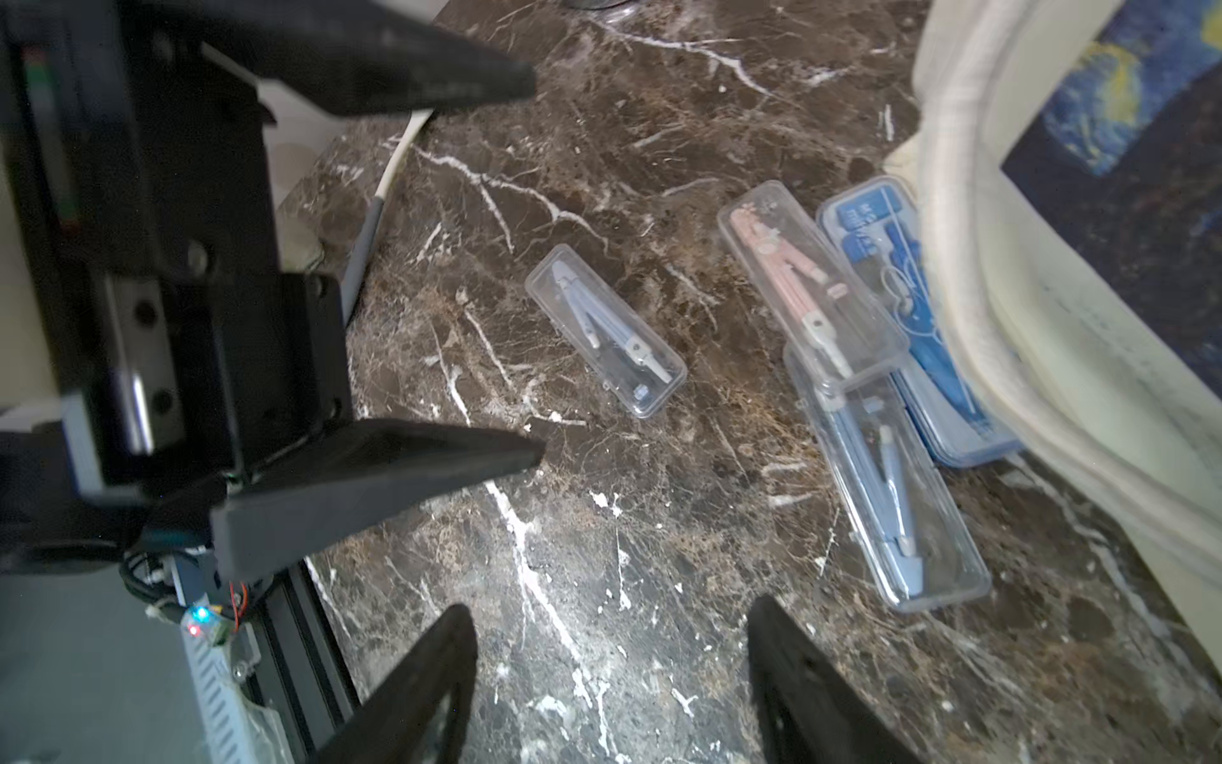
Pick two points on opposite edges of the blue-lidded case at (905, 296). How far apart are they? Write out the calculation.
Physical span ≈ 15.8 cm
Edge pixels: (854, 187), (985, 462)
Apparent span = √((985 - 854)² + (462 - 187)²) = 305 px
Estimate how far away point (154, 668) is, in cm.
36.7
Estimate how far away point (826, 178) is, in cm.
28.1
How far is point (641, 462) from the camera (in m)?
0.274
